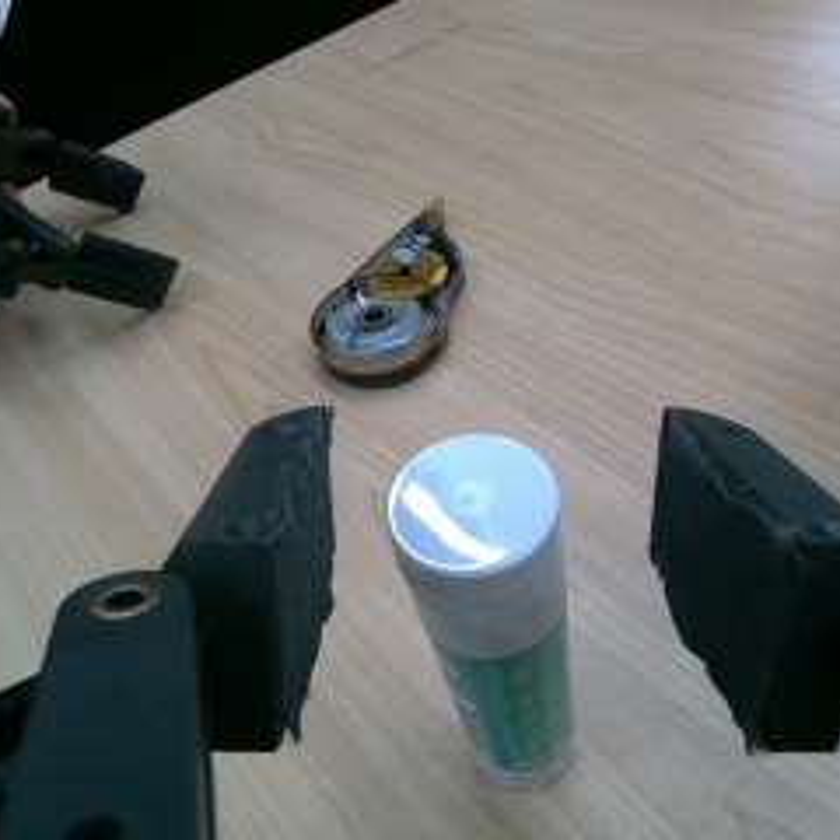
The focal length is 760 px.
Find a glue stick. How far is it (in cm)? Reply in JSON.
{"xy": [484, 607], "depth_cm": 11.7}
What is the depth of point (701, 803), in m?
0.164
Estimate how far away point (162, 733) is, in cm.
5.4
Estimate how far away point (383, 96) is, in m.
0.424
